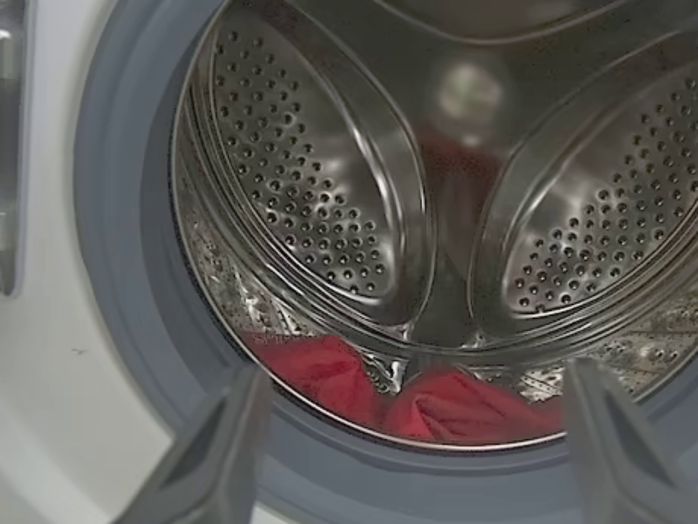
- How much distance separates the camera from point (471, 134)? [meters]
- ~0.694 m
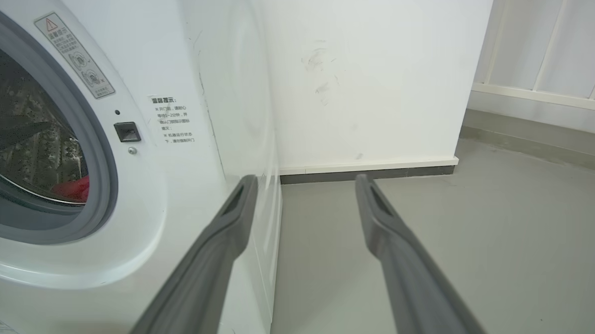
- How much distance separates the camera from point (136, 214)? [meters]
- ~0.338 m
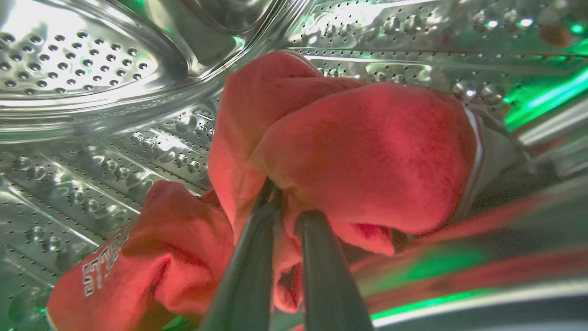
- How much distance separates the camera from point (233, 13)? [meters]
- ~0.279 m
